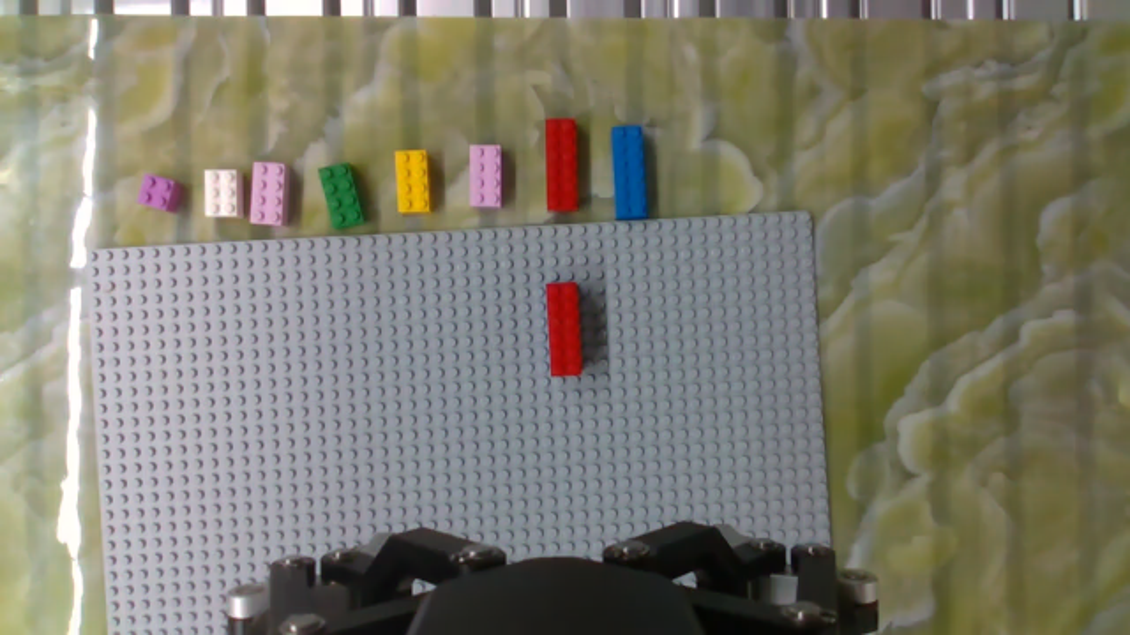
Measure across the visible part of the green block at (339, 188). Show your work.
True size ≈ 3.2 cm
Endpoints: (334, 166), (349, 226)
Apparent size = √((349 - 334)² + (226 - 166)²) = 62 px
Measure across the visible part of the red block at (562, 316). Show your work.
True size ≈ 4.7 cm
Endpoints: (561, 282), (566, 374)
Apparent size = √((566 - 561)² + (374 - 282)²) = 92 px
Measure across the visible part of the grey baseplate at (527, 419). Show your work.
True size ≈ 37.8 cm
Endpoints: (99, 444), (820, 403)
Apparent size = √((820 - 99)² + (444 - 403)²) = 722 px
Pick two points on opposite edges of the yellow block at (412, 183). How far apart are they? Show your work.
True size ≈ 3.2 cm
Endpoints: (411, 150), (414, 212)
Apparent size = √((414 - 411)² + (212 - 150)²) = 62 px
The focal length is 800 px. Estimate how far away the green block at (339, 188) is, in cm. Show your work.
Depth = focal length · true size / apparent size = 800 · 3.2 / 62 = 41.3 cm
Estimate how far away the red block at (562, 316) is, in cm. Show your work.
Depth = focal length · true size / apparent size = 800 · 4.7 / 92 = 40.9 cm
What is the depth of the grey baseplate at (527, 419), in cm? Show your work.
Depth = focal length · true size / apparent size = 800 · 37.8 / 722 = 41.9 cm
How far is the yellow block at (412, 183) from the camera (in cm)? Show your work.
Depth = focal length · true size / apparent size = 800 · 3.2 / 62 = 41.3 cm
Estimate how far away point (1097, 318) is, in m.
0.432
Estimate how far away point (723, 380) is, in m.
0.425
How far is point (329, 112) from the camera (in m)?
0.422
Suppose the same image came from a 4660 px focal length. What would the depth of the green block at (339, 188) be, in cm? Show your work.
Depth = focal length · true size / apparent size = 4660 · 3.2 / 62 = 240.5 cm
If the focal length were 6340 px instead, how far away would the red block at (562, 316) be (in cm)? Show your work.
Depth = focal length · true size / apparent size = 6340 · 4.7 / 92 = 323.9 cm
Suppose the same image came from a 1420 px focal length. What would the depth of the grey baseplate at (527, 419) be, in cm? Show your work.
Depth = focal length · true size / apparent size = 1420 · 37.8 / 722 = 74.3 cm
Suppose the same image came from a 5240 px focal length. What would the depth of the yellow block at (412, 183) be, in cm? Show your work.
Depth = focal length · true size / apparent size = 5240 · 3.2 / 62 = 270.5 cm
